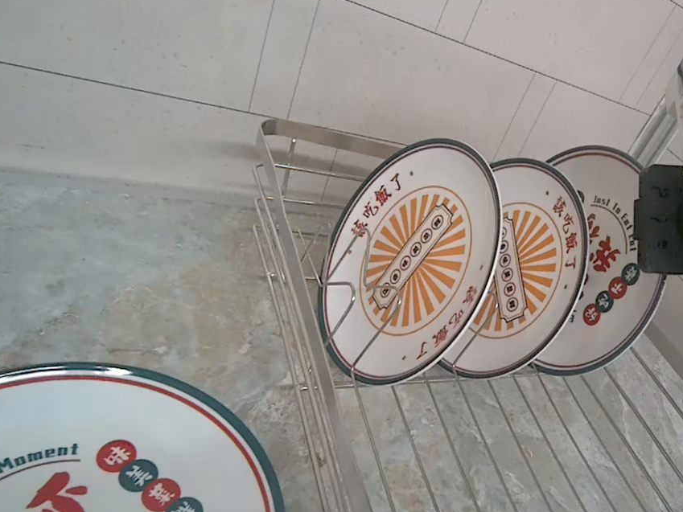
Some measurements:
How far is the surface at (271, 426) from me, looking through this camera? 0.383 m
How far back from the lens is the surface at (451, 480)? 0.385 m
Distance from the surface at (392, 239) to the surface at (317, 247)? 0.132 m
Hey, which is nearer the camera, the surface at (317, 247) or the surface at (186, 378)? the surface at (186, 378)
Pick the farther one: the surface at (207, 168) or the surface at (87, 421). the surface at (207, 168)
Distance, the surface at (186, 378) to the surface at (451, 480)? 0.194 m
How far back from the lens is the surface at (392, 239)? 0.433 m
